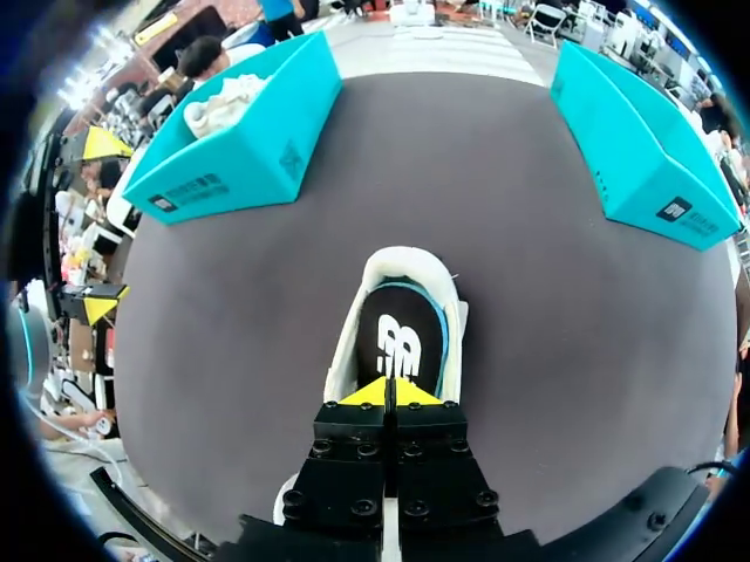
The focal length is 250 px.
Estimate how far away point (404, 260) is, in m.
0.122
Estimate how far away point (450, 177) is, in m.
0.266
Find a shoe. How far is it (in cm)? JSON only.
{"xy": [404, 322], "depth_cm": 13.8}
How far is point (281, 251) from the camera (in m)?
0.273
